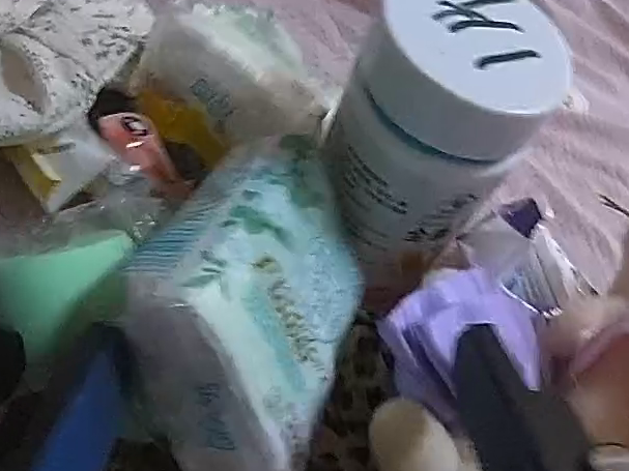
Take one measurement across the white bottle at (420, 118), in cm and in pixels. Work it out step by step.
Real size: about 4.4 cm
Endpoints: (354, 65), (500, 181)
Size in pixels = sqrt((500 - 354)^2 + (181 - 65)^2) = 186 px
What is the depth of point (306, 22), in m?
0.285
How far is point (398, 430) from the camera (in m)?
0.126
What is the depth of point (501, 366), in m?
0.098
